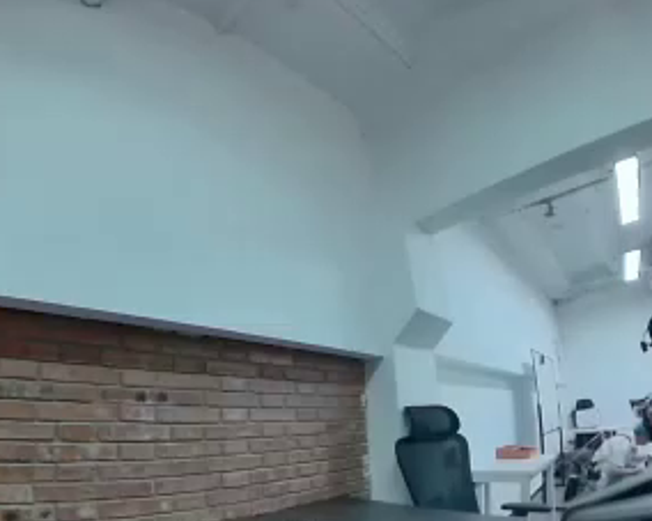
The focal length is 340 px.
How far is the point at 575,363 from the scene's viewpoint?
455.6 centimetres

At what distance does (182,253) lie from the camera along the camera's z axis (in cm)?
107.6

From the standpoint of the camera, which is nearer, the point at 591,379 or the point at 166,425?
the point at 166,425

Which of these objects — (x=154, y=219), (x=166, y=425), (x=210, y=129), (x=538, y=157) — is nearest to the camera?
(x=166, y=425)

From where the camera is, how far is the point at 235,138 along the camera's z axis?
4.819 ft

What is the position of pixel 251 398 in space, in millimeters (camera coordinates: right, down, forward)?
(-274, 511, 1197)

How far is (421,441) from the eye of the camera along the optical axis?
4.641ft

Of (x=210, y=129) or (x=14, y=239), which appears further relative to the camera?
(x=210, y=129)

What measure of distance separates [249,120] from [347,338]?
1089 millimetres

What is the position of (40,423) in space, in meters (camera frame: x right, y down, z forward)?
(-0.776, 0.407, 0.673)

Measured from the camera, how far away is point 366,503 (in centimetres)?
116.9

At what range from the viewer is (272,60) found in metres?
1.949

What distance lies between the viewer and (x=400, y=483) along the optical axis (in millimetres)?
1381

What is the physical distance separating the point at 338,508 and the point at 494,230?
3.444 meters

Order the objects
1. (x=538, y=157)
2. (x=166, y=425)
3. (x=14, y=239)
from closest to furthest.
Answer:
(x=14, y=239)
(x=166, y=425)
(x=538, y=157)

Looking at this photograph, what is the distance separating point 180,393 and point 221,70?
1487mm

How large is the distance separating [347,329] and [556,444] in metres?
3.751

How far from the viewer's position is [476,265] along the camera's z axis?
309.5 centimetres

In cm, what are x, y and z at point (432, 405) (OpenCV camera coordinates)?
(54.0, 68.1, 157.6)

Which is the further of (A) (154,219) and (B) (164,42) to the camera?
(B) (164,42)

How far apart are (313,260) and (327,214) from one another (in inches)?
11.82

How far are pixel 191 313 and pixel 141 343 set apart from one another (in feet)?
0.651

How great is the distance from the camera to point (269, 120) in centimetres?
168.9
